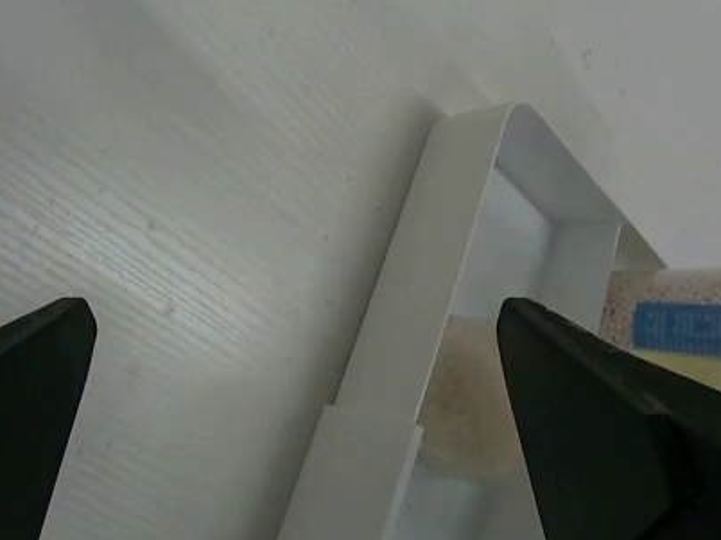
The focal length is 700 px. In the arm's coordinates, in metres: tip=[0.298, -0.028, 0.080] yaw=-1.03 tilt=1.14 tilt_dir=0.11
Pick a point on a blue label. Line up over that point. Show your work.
Blue label: pixel (680, 327)
Going straight down, the gripper lands at: (136, 313)
Gap right in the image ≈ 0.210 m
Gap up in the image ≈ -0.010 m
Image right, in the arm's axes = (cos(yaw), sin(yaw)) = (cos(-1.03), sin(-1.03)) = (0.515, -0.857)
Image up, in the arm's axes = (-sin(yaw), cos(yaw)) = (0.857, 0.515)
Move = gap right × image right + gap up × image up = 0.210 × (0.515, -0.857) + (-0.010) × (0.857, 0.515) = (0.100, -0.185) m
Goal = tip + move = (0.298, -0.028) + (0.100, -0.185) = (0.398, -0.213) m
Length of the move = √(0.100² + (-0.185)²) = 0.210 m
Lined up before moving (within 0.02 m)? 0.210 ≥ 0.02, so no
